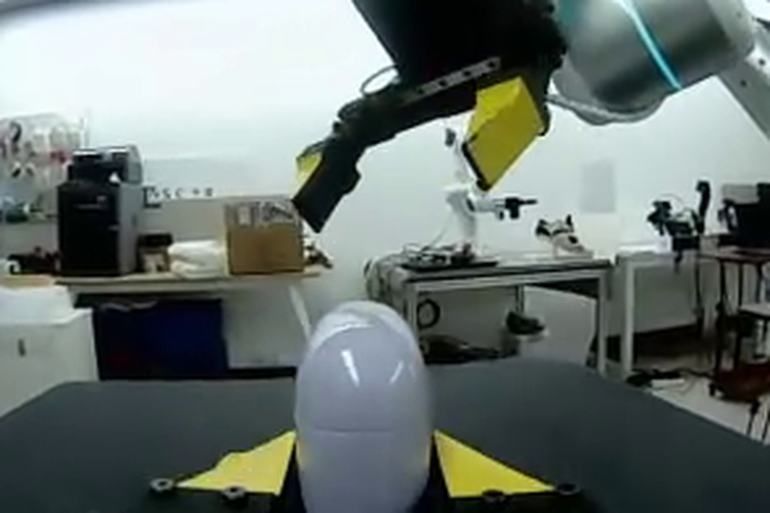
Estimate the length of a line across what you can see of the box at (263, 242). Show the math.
Real size ≈ 34.1 cm
Edge pixels: (260, 197), (266, 273)
Apparent size = √((266 - 260)² + (273 - 197)²) = 76 px
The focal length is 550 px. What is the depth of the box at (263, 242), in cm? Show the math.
Depth = focal length × real size / apparent size = 550 × 34.1 / 76 = 246.8 cm
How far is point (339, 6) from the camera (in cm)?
312.8
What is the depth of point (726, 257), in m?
2.231
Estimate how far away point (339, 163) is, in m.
0.273
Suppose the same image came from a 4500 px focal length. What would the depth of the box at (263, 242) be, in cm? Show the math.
Depth = focal length × real size / apparent size = 4500 × 34.1 / 76 = 2019.1 cm
